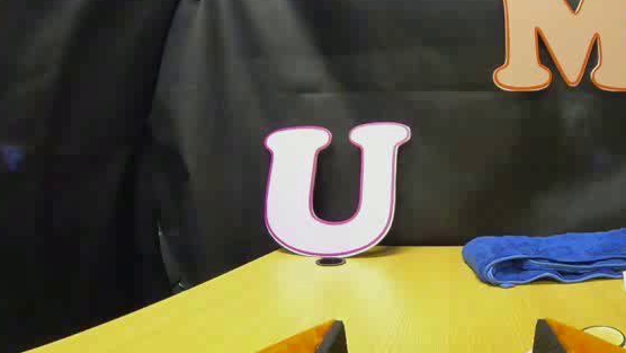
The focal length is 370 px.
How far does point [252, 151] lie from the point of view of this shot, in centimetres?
76.4 centimetres.
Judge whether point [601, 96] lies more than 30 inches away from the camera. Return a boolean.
False
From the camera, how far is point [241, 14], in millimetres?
764 millimetres.
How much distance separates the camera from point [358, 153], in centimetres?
70.3 centimetres.
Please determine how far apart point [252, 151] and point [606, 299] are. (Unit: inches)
27.3 inches.
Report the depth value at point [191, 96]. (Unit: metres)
0.740 metres.
